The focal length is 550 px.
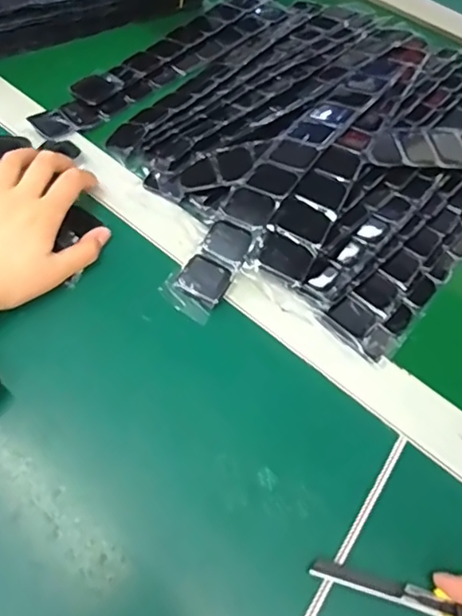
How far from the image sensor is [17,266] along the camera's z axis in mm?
382

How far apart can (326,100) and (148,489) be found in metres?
0.36

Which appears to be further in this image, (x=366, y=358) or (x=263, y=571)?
(x=366, y=358)

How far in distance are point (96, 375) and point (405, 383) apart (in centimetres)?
21.7

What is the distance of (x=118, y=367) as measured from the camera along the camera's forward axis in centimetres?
41.0

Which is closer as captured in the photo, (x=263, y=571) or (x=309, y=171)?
(x=263, y=571)

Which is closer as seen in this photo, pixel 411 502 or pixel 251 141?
pixel 411 502

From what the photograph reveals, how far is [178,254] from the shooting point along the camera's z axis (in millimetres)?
444

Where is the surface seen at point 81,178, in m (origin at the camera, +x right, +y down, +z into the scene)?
(-0.118, -0.103, 0.417)

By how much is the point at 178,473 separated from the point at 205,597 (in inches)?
2.50

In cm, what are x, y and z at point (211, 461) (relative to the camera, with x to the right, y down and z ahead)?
(-1.5, 9.2, 39.3)

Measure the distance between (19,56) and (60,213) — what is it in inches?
9.49

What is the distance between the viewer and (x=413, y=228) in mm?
476

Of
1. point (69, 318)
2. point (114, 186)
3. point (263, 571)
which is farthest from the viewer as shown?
point (114, 186)

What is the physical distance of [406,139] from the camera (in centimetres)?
49.8

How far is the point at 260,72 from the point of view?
0.53 meters

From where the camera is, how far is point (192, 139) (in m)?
0.48

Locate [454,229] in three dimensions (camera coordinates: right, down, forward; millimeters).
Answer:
(187, -72, 488)

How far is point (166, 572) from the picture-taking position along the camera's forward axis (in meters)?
0.37

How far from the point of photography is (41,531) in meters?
0.36

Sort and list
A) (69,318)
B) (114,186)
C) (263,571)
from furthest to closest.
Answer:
(114,186), (69,318), (263,571)

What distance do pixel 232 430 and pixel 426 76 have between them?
392 millimetres

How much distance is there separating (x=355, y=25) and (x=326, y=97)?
0.479 ft
